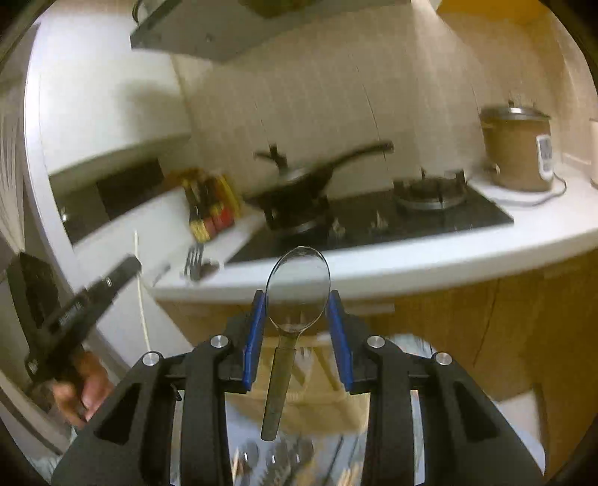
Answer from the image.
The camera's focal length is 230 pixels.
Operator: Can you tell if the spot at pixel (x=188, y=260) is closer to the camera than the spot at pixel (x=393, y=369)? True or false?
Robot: False.
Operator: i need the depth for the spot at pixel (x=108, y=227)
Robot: Roughly 22.5 inches.
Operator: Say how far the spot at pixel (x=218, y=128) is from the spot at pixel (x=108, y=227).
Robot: Roughly 26.3 inches.
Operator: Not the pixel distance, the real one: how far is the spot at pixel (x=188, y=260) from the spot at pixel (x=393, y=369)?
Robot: Roughly 24.4 inches.
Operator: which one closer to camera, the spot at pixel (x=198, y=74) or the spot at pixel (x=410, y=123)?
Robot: The spot at pixel (x=410, y=123).
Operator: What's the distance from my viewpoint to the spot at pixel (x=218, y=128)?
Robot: Roughly 37.3 inches.
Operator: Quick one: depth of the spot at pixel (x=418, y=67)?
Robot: Roughly 22.6 inches.
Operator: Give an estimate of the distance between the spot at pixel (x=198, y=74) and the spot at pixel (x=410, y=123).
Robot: Roughly 39.1 inches.
